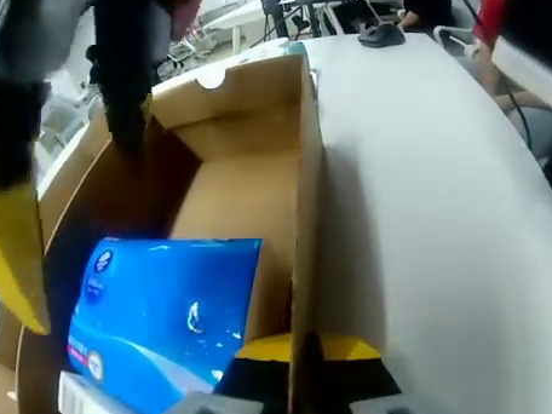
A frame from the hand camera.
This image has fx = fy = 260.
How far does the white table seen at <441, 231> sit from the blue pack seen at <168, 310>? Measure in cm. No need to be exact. 17 cm
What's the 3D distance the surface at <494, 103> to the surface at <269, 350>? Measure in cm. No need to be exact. 35 cm
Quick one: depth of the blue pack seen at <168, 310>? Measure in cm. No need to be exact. 11 cm
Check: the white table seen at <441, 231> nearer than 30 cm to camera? yes
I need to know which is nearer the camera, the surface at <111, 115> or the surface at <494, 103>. the surface at <111, 115>
